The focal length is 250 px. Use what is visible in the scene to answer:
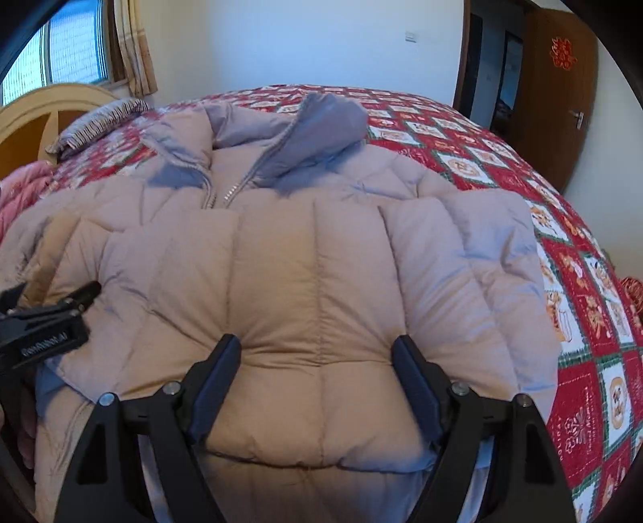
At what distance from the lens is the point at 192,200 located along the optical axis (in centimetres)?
18.7

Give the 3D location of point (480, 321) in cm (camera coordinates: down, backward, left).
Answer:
(2.1, -9.1, -7.5)

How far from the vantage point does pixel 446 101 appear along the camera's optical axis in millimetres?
1472

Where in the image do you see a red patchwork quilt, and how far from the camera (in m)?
(462, 137), 0.403 m

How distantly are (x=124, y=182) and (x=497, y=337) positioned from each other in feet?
1.160

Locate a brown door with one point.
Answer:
[563,93]

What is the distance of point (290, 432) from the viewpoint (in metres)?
0.075

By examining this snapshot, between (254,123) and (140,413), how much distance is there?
0.314 m

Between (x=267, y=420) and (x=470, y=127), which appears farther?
(x=470, y=127)

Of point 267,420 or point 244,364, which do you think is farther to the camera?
point 244,364

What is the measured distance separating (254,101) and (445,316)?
0.792 meters

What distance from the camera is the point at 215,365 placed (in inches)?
3.19

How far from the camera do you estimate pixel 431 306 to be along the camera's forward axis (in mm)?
104

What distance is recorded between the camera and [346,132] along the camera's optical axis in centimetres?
19.2

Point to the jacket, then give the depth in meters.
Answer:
(302, 241), 0.133 meters

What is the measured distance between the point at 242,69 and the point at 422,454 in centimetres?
222.5

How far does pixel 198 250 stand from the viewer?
0.447 feet

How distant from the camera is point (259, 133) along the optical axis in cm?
26.7

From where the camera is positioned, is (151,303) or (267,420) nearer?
(267,420)

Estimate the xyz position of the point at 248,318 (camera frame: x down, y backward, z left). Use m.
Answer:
(0.020, -0.109, 0.031)
